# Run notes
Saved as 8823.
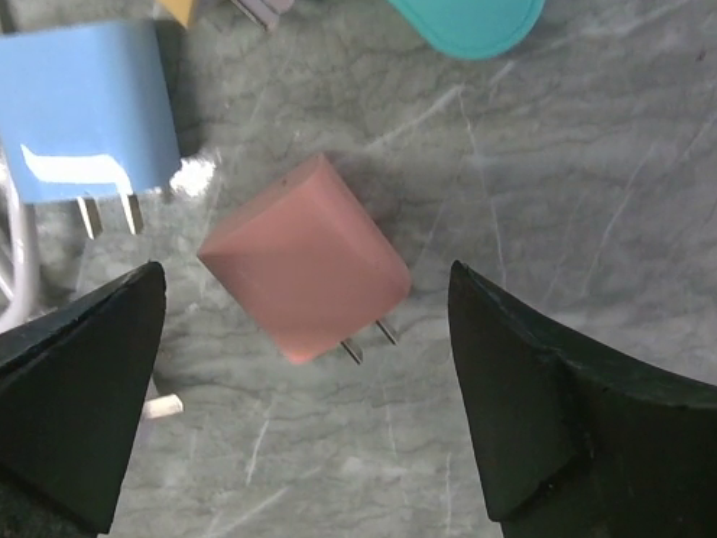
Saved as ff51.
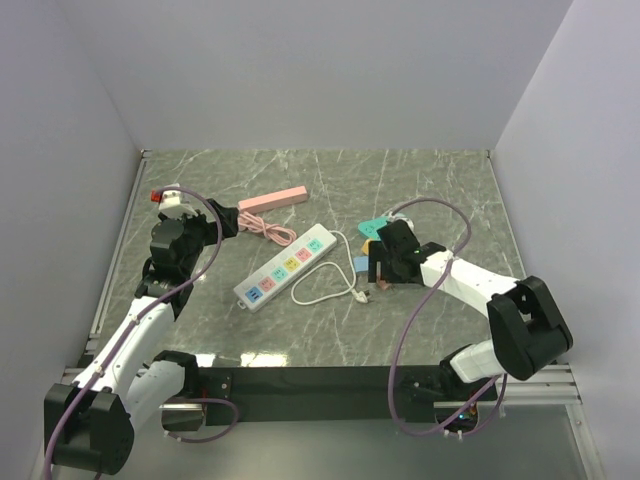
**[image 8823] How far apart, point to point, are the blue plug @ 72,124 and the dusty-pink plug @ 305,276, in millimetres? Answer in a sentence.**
The segment joining the blue plug @ 72,124 and the dusty-pink plug @ 305,276 has a length of 69 millimeters.

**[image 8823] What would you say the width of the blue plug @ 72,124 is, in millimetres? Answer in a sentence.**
The width of the blue plug @ 72,124 is 43 millimeters.

